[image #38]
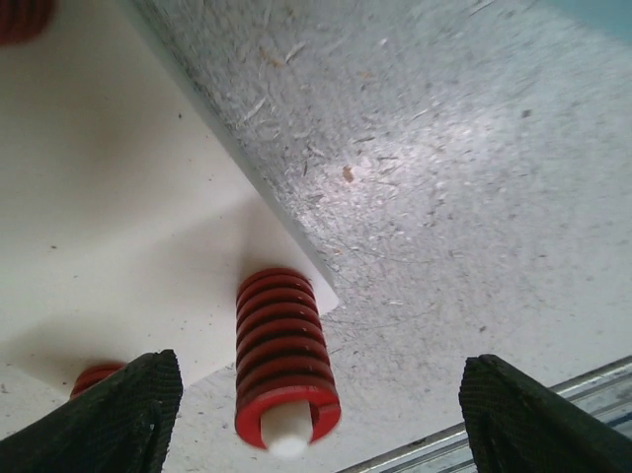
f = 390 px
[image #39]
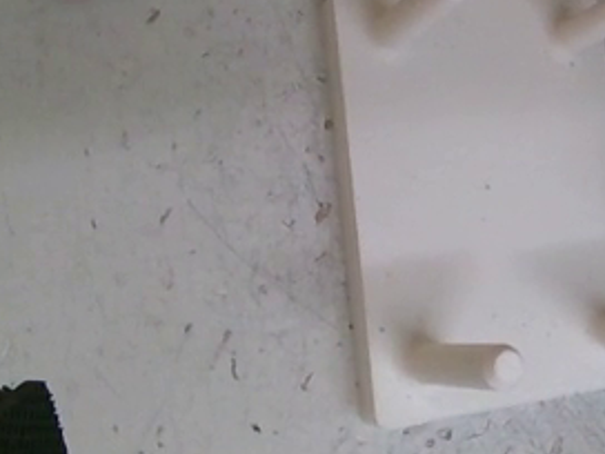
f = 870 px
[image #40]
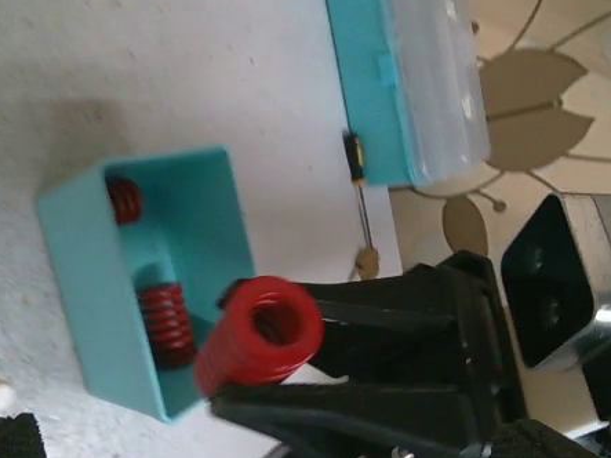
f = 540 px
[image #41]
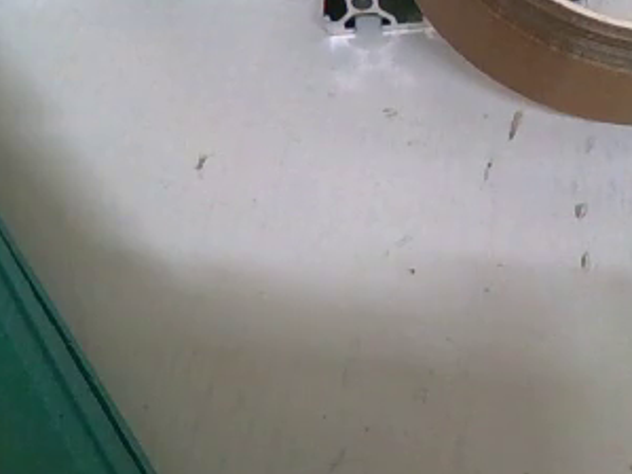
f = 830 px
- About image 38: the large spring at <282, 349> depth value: 0.114 meters.
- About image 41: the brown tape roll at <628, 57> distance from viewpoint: 0.141 meters.
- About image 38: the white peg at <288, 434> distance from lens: 0.097 meters.
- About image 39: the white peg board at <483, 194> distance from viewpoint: 0.321 meters.
